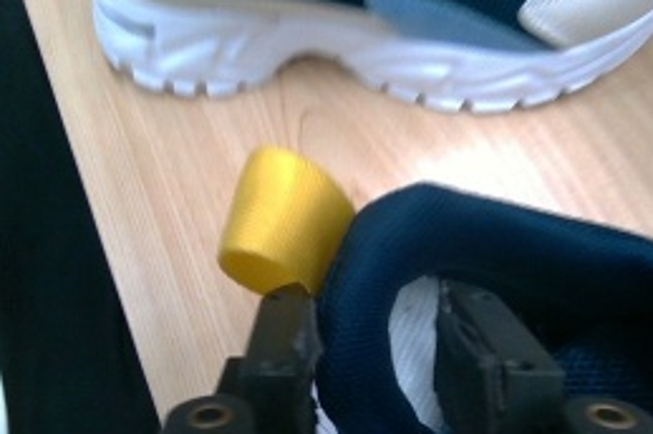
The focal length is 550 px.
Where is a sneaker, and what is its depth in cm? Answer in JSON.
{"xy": [480, 51], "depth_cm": 19.0}
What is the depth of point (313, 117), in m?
0.225
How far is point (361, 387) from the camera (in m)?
0.113
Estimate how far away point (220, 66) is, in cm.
22.1
